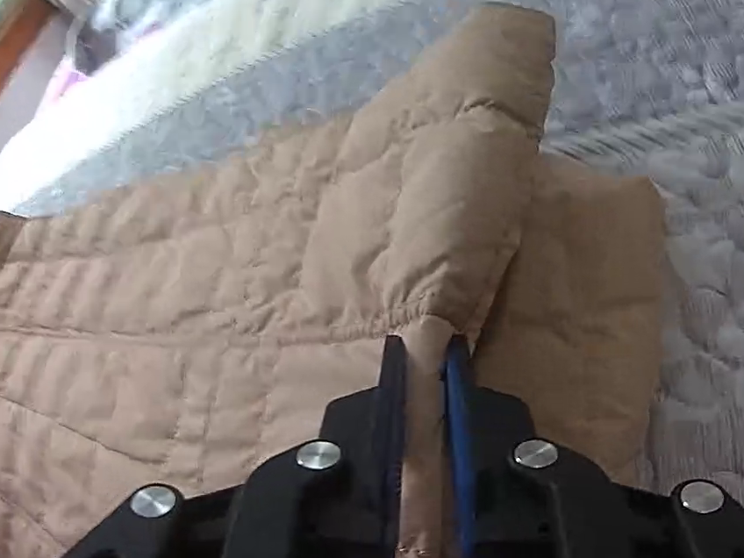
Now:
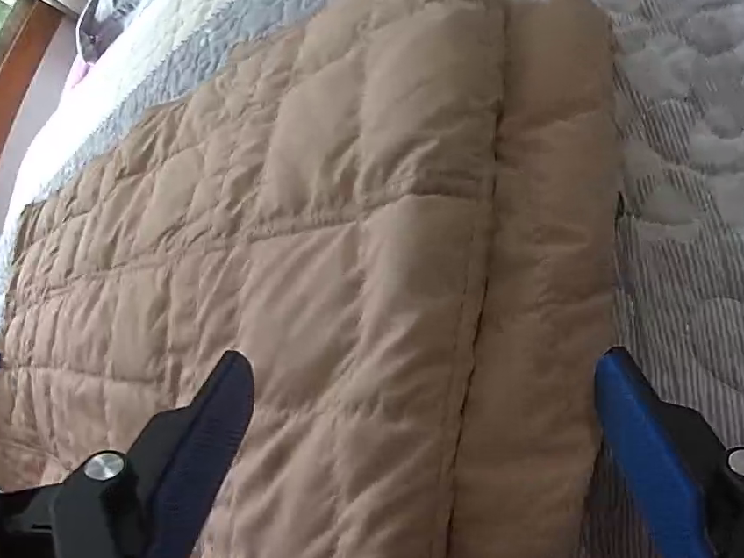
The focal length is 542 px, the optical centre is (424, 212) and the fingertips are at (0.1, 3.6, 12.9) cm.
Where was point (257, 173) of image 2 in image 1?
[293, 274]
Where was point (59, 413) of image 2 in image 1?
[35, 461]
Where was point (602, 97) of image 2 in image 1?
[657, 289]
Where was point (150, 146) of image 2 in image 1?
[172, 211]
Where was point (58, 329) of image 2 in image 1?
[45, 375]
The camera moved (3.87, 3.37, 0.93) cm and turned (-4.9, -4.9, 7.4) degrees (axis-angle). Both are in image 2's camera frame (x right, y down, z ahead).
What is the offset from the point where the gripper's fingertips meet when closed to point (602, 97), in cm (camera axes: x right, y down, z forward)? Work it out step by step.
Same point in image 1: (657, 289)
Lens distortion: too large to triangulate
Depth by eye ≈ 13.7 cm
Right of the camera ≈ 4.7 cm
Down from the camera ≈ -3.1 cm
Offset = (right, down, depth) - fingertips = (4.7, -3.1, 13.7) - (0.1, 3.6, 12.9) = (4.6, -6.7, 0.8) cm
Between the fingers? no
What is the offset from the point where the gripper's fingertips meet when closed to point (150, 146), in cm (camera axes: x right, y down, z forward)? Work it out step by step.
Same point in image 1: (172, 211)
Lens distortion: too large to triangulate
Depth by eye ≈ 27.3 cm
Right of the camera ≈ -15.3 cm
Down from the camera ≈ -3.7 cm
Offset = (right, down, depth) - fingertips = (-15.3, -3.7, 27.3) - (0.1, 3.6, 12.9) = (-15.4, -7.3, 14.4) cm
Between the fingers? no
